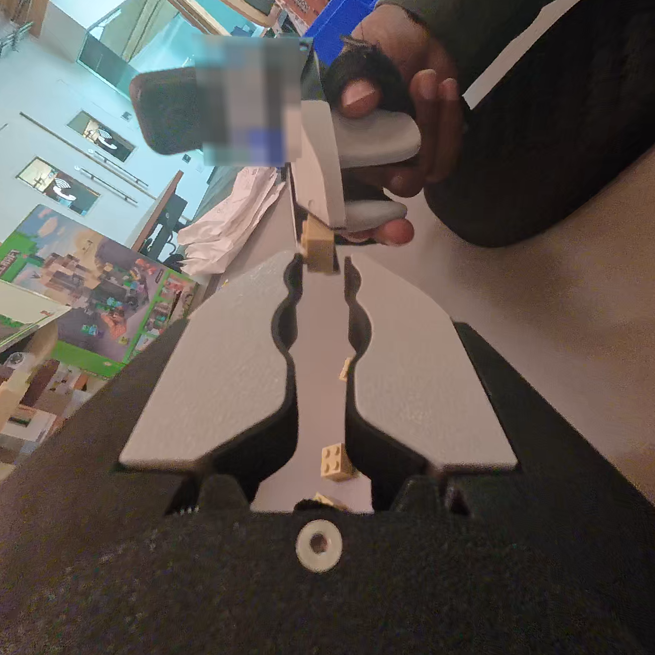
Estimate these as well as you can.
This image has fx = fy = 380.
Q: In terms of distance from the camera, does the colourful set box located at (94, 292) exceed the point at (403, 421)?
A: yes
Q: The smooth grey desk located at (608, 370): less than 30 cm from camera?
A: yes
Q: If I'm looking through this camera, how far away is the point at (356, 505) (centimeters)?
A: 21.6
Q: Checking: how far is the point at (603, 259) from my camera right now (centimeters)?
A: 16.9
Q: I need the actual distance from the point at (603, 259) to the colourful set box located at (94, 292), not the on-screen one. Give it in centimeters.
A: 62.5
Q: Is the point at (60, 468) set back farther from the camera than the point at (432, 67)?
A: no
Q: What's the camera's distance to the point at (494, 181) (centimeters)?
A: 21.3
